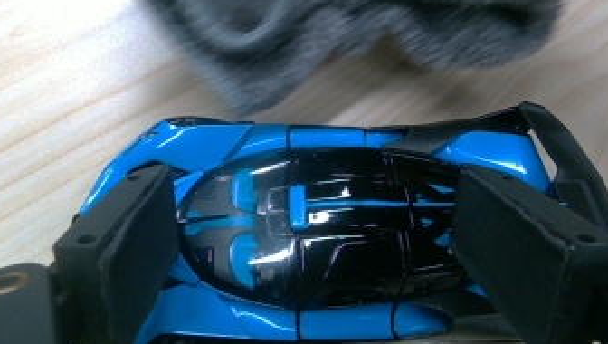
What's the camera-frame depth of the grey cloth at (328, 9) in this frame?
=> About 12.1 cm.
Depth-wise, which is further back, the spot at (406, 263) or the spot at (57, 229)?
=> The spot at (57, 229) is further.
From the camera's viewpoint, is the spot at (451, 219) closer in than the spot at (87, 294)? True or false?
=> False.
